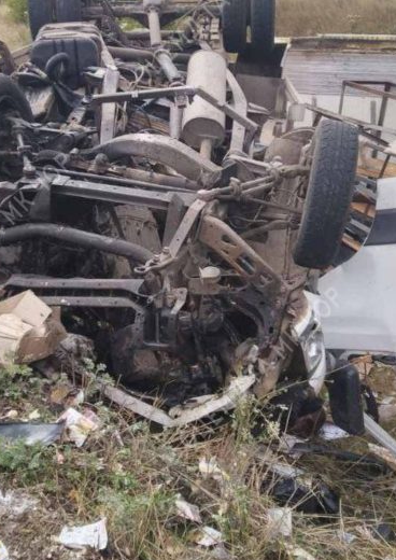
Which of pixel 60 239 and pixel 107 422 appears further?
pixel 60 239

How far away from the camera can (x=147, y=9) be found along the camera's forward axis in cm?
711

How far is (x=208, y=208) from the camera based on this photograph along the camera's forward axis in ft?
12.1

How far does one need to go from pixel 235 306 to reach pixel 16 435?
1189 mm

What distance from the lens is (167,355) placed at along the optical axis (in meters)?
3.80

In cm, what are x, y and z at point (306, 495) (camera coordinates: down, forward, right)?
(87, 326, 45)

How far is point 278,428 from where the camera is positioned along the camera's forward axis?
3385 mm

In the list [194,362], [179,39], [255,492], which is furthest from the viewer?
[179,39]

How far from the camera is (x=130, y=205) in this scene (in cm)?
403

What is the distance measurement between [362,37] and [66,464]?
546 cm

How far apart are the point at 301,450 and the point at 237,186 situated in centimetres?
128

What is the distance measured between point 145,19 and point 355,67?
2056 millimetres

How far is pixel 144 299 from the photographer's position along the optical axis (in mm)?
3729

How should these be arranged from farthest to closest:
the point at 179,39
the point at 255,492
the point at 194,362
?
the point at 179,39
the point at 194,362
the point at 255,492

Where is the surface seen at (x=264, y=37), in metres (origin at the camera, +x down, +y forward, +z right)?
(-2.23, 6.89, 0.60)

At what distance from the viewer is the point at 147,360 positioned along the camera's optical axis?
12.5 ft

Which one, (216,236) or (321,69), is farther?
(321,69)

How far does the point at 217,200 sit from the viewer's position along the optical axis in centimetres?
379

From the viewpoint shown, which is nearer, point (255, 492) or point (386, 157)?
point (255, 492)

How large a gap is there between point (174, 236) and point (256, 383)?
0.77 meters

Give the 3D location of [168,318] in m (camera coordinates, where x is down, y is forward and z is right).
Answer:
(0.17, 3.65, -0.13)

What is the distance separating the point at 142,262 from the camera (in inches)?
151

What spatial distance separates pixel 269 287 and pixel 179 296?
1.51 feet
